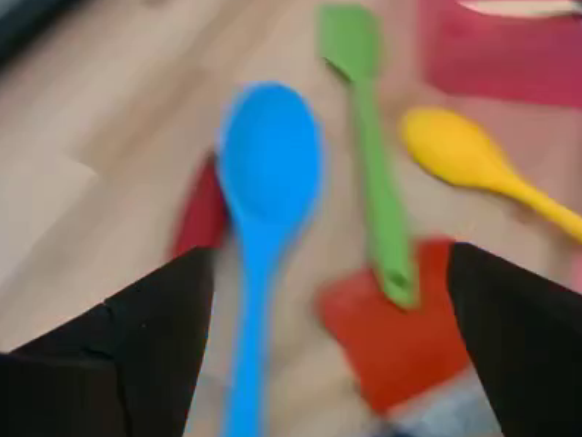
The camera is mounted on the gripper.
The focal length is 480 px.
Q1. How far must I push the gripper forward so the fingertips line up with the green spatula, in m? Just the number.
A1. 0.167

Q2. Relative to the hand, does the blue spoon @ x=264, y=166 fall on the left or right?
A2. left

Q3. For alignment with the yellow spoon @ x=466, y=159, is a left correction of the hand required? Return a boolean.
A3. False

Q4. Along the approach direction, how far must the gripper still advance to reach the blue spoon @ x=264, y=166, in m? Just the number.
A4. 0.139

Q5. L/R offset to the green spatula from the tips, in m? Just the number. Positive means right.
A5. 0.029

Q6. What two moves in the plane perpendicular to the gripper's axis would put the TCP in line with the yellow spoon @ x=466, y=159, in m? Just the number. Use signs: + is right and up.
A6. 0.086, -0.021

